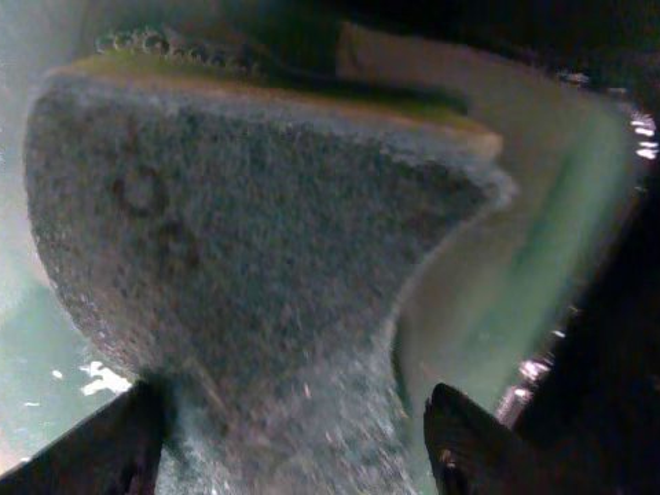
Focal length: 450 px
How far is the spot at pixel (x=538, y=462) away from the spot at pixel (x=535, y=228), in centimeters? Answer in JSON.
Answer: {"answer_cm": 5.4}
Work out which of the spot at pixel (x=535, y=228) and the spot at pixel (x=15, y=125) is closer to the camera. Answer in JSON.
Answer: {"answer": "spot at pixel (x=15, y=125)"}
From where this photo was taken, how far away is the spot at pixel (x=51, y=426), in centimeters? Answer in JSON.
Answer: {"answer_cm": 10.4}
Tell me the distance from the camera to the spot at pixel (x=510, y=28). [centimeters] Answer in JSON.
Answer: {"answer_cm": 8.5}
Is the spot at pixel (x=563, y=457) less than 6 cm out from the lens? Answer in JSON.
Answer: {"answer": false}
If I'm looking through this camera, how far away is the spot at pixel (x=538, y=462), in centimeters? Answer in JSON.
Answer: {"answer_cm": 6.5}
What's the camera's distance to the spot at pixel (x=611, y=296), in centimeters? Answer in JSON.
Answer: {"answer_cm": 10.3}
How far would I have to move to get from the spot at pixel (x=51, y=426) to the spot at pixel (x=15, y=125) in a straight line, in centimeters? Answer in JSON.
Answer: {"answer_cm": 7.2}
